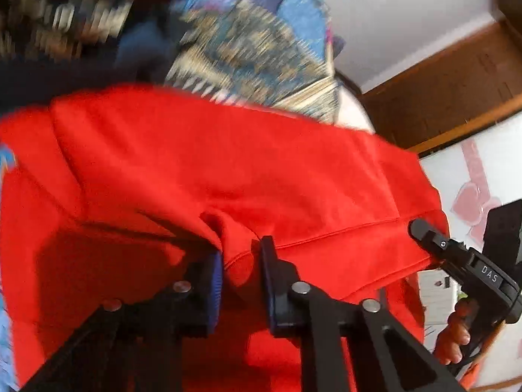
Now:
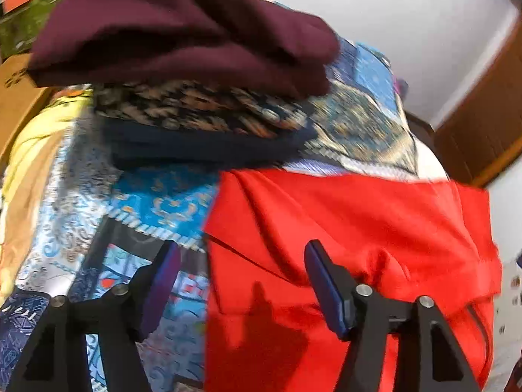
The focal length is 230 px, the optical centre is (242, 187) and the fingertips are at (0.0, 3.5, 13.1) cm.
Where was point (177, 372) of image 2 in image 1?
[8, 383]
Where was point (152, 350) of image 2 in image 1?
out of view
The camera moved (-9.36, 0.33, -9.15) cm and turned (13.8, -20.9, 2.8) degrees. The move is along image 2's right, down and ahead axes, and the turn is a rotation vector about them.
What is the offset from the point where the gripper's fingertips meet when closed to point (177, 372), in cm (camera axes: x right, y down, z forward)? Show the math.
Match in image 1: (8, 383)
Lens distortion: too large to triangulate
Depth ≈ 16.6 cm
Right of the camera ≈ -6.4 cm
Down from the camera ≈ 18.3 cm
Offset = (right, down, depth) − fingertips = (-6.4, 18.3, 16.6) − (0.0, 3.5, 13.1) = (-6.4, 14.8, 3.5) cm
Would the fingertips close on that exact spot? no
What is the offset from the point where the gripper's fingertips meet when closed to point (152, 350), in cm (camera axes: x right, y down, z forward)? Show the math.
Match in image 1: out of view, so can't triangulate
Depth ≈ 17.9 cm
Right of the camera ≈ -9.3 cm
Down from the camera ≈ 16.7 cm
Offset = (right, down, depth) − fingertips = (-9.3, 16.7, 17.9) − (0.0, 3.5, 13.1) = (-9.3, 13.2, 4.8) cm
Would the fingertips close on that exact spot? no
